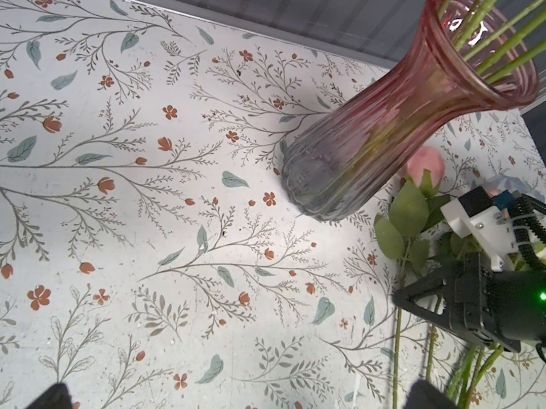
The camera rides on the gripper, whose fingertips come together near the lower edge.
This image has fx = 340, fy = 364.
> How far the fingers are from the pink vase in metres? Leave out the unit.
0.263
